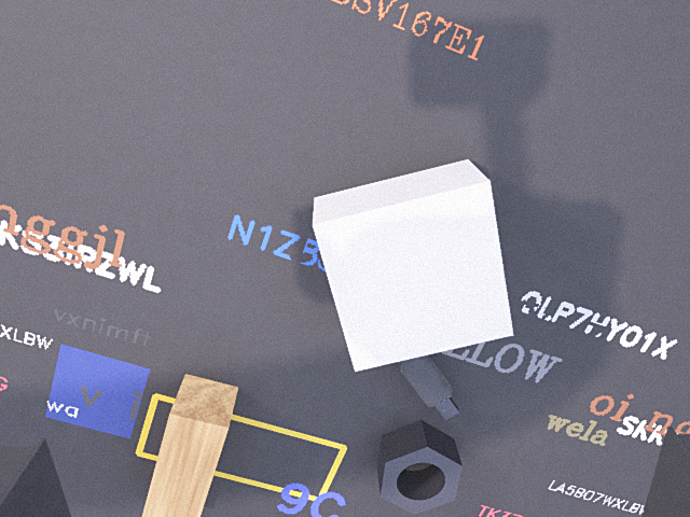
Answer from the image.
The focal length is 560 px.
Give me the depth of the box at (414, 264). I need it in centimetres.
Approximately 21.7 cm
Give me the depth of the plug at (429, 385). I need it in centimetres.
Approximately 27.0 cm
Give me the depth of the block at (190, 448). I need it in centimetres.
Approximately 25.6 cm
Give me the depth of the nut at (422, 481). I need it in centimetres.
Approximately 29.7 cm
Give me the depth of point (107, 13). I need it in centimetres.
Approximately 21.3 cm
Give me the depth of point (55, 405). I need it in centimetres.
Approximately 28.1 cm
